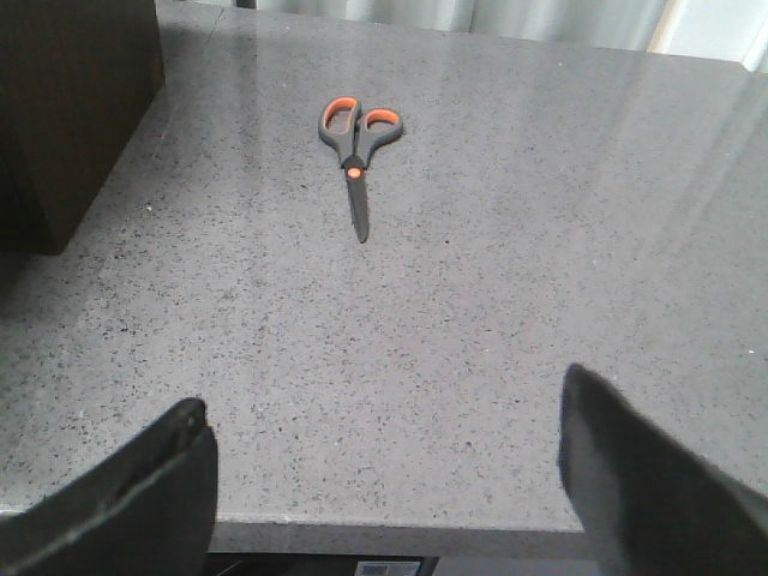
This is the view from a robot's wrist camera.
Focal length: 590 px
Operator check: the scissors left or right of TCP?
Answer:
left
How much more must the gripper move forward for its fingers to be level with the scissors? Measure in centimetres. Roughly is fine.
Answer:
45
